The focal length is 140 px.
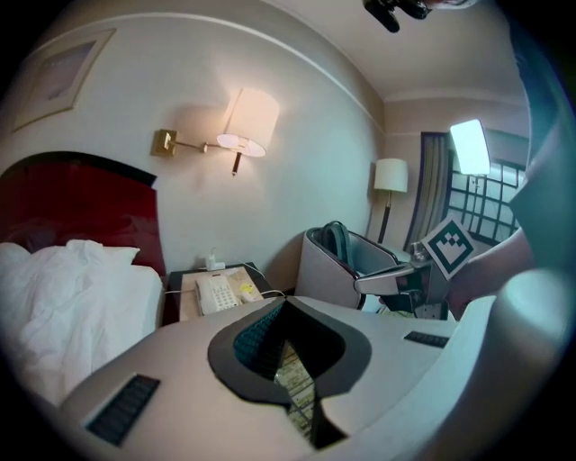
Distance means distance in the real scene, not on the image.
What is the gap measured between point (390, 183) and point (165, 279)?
219.7 cm

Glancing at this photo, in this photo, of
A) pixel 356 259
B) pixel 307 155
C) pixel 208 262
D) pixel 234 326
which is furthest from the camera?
pixel 356 259

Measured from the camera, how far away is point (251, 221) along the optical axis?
0.849 metres

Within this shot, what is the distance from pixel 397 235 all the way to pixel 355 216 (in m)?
0.791

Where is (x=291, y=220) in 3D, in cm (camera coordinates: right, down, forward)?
(4.5, -5.4, 102.8)

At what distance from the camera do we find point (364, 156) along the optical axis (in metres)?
1.404

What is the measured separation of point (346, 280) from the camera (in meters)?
0.643

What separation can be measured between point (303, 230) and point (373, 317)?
1.075 meters

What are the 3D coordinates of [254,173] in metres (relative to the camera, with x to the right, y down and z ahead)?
(-0.186, -0.324, 0.777)

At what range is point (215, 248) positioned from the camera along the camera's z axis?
0.759m

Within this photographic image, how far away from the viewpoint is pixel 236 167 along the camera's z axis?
1.960ft

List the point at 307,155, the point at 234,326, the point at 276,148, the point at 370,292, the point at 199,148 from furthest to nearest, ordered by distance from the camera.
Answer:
1. the point at 307,155
2. the point at 276,148
3. the point at 199,148
4. the point at 370,292
5. the point at 234,326

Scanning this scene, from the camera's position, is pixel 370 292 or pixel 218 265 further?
pixel 218 265

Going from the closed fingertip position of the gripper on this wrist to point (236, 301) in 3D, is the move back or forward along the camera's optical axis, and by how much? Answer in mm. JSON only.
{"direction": "forward", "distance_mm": 387}

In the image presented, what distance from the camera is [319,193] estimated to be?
3.680 feet

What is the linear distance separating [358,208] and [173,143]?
6.013ft

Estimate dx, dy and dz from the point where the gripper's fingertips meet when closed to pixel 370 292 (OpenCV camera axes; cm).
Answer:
(12.7, 5.0, 7.4)

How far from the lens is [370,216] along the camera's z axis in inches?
73.38

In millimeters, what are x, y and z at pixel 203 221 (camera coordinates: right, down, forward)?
(-448, -29, 687)

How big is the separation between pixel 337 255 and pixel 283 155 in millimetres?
795

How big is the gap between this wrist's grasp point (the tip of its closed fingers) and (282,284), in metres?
1.150

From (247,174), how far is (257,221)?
0.299m

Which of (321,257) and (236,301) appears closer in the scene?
(236,301)

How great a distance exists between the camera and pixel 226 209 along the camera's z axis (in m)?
0.743

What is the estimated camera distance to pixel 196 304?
463 mm

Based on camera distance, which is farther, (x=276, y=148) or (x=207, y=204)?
(x=276, y=148)

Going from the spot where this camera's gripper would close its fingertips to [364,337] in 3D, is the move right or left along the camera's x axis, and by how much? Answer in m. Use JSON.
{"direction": "right", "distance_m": 0.029}
